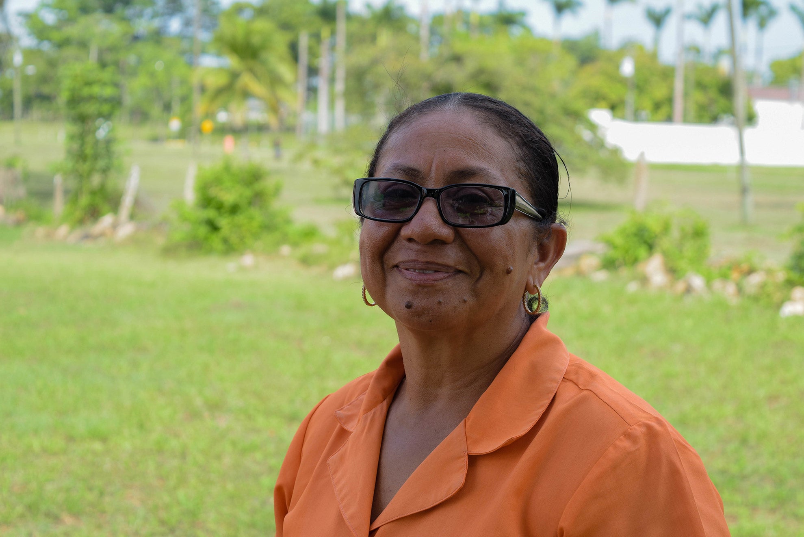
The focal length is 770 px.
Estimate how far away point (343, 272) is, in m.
10.562
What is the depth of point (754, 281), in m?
8.570
